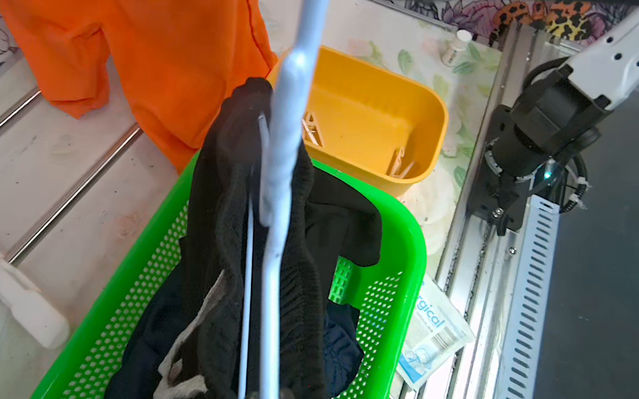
point <20, 117> depth value	464 mm
estimated 3D distance, point <20, 117> to point <625, 179>	894 mm
lens-to-point <596, 264> distance	510 mm
3D distance between point <330, 187> and point <47, 254>	356 mm
point <368, 385> observed depth	308 mm
point <330, 187> z-depth	358 mm
which farther point <625, 179> vs point <47, 254>	point <625, 179>
point <402, 41> distance from lens	663 mm
